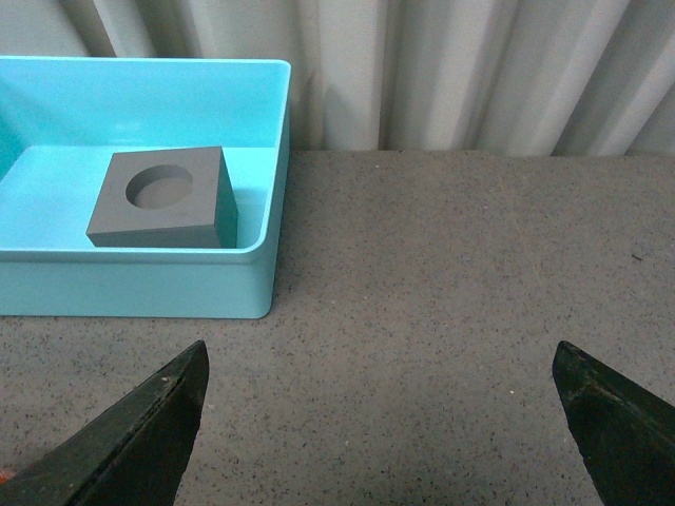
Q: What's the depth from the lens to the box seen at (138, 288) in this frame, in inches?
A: Roughly 11.6 in.
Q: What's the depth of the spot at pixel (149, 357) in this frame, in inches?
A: Roughly 12.6 in.
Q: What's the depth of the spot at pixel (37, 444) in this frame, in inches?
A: Roughly 11.1 in.
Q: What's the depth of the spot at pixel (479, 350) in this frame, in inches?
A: Roughly 12.9 in.
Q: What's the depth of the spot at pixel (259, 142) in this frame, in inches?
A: Roughly 18.5 in.
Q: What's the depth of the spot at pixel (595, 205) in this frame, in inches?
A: Roughly 17.1 in.
